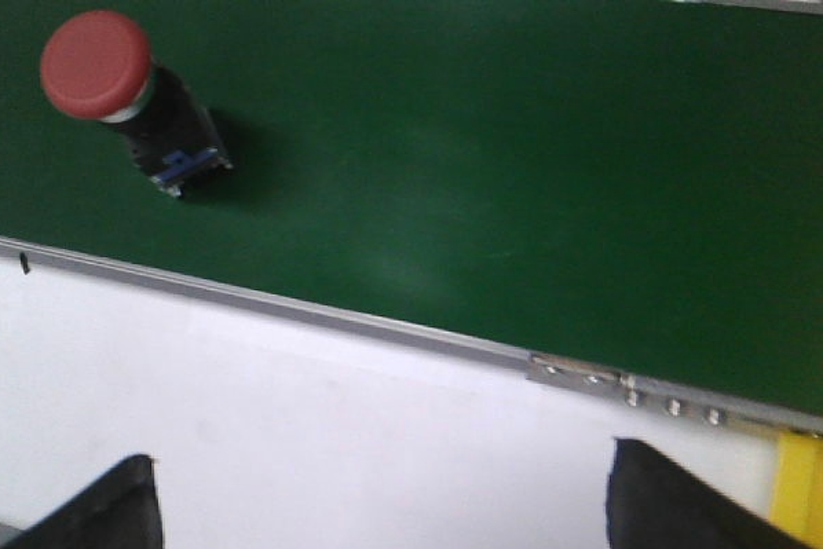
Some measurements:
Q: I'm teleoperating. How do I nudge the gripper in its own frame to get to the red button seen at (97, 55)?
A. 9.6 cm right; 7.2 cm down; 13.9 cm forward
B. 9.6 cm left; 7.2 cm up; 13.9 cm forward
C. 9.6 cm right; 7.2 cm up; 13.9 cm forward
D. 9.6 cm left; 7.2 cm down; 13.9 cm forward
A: B
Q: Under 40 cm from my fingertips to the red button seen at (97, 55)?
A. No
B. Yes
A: B
